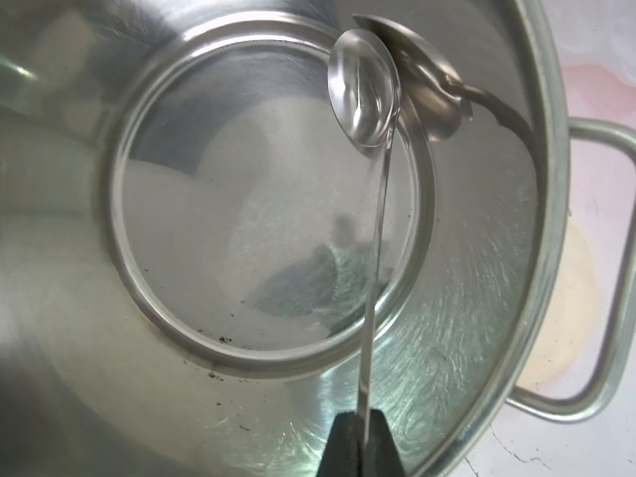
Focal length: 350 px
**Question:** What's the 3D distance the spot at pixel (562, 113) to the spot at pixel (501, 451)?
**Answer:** Approx. 27.7 centimeters.

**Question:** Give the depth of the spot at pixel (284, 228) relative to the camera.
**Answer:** Approx. 28.6 centimeters.

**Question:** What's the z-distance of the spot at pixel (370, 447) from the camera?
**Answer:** Approx. 7.9 centimeters.

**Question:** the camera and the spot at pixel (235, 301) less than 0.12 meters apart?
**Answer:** No.

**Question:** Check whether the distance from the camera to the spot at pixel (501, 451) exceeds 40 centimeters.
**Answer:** No.

